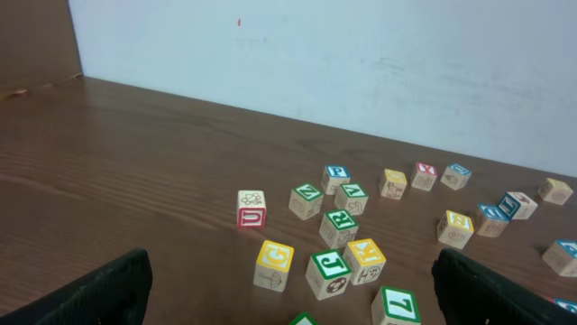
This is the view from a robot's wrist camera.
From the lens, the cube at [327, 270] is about 26 cm away.
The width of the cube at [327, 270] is 4 cm.
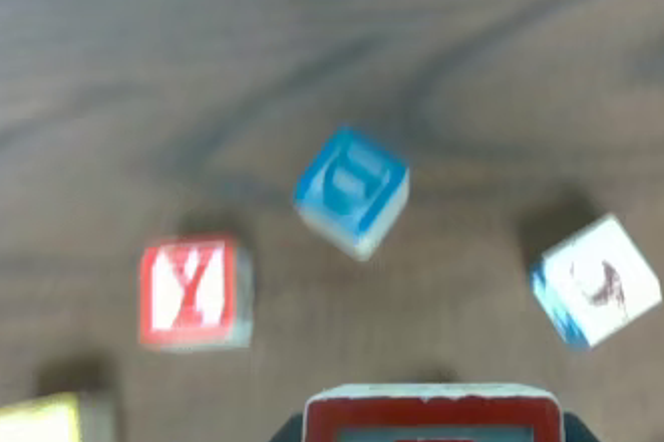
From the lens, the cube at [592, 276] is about 22 cm away.
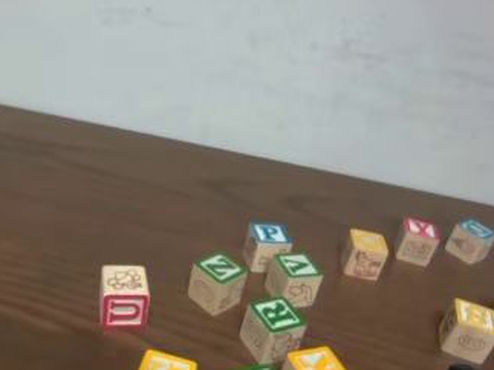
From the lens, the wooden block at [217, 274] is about 35 cm away.
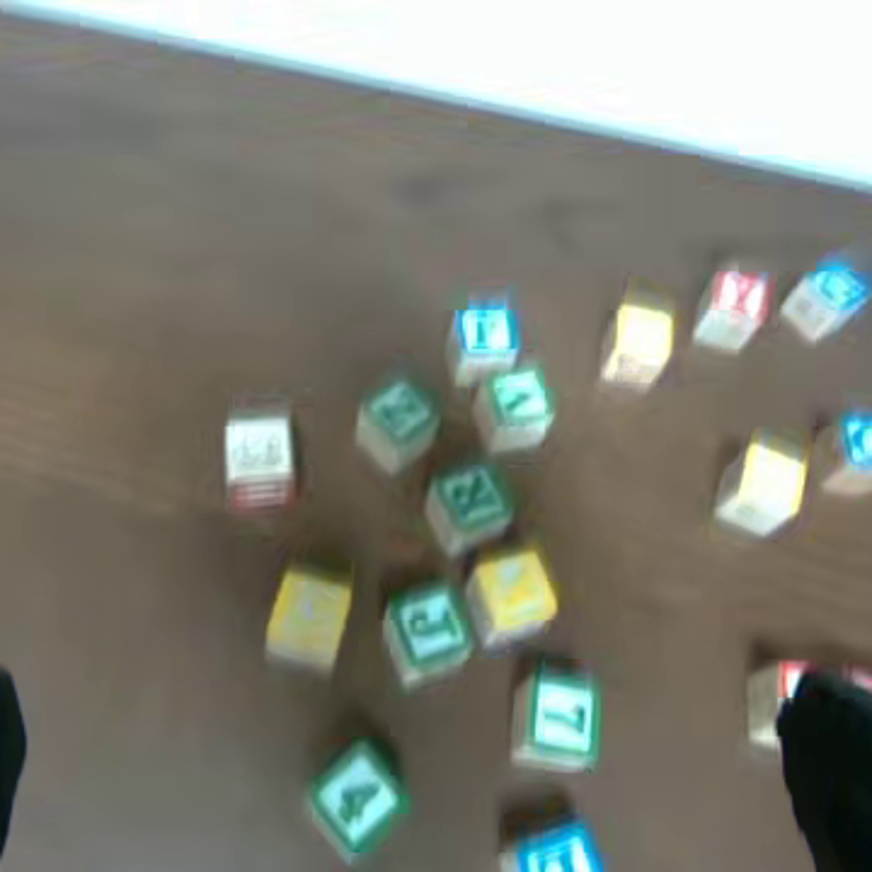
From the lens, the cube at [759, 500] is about 39 cm away.
